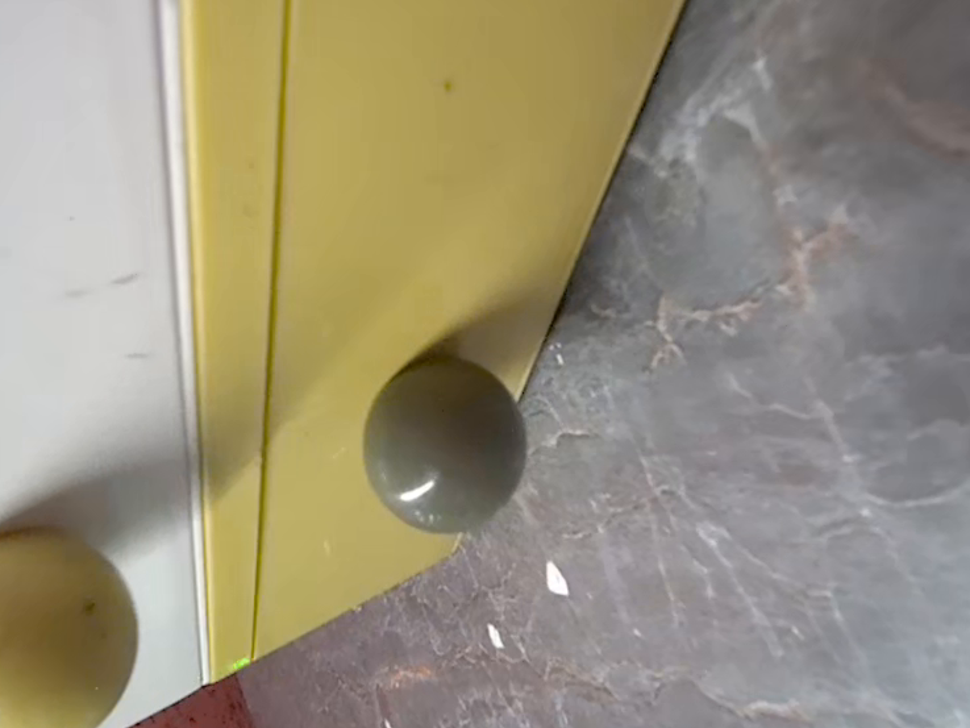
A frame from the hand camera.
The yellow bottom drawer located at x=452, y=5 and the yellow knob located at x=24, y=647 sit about nine centimetres from each other.
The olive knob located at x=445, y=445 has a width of three centimetres.
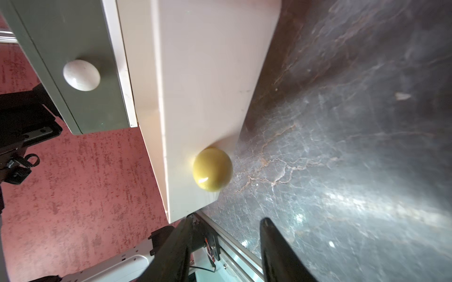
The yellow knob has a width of three centimetres.
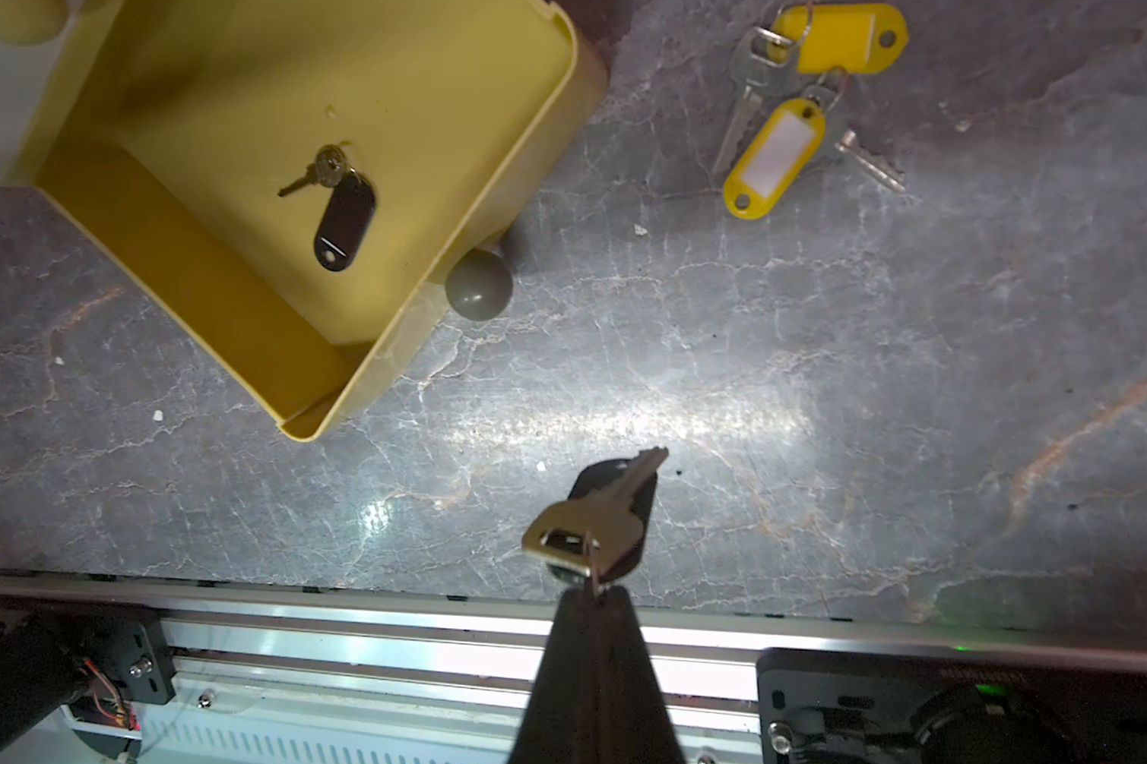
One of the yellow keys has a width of two centimetres.
